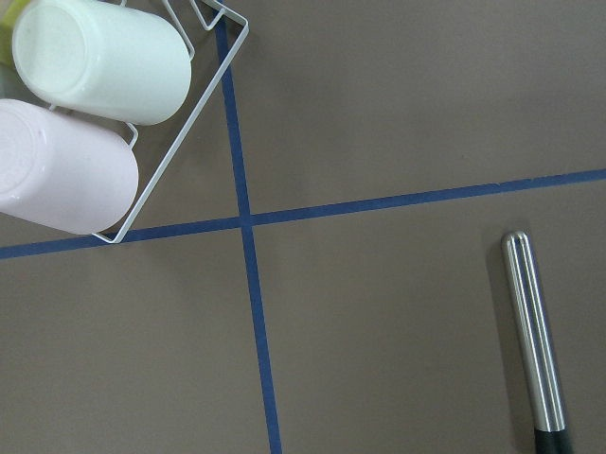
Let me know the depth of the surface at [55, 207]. About 248 mm
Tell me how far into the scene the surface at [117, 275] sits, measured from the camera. About 383 mm
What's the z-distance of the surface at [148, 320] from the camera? About 383 mm
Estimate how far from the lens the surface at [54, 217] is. About 257 mm
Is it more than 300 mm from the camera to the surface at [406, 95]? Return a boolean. True
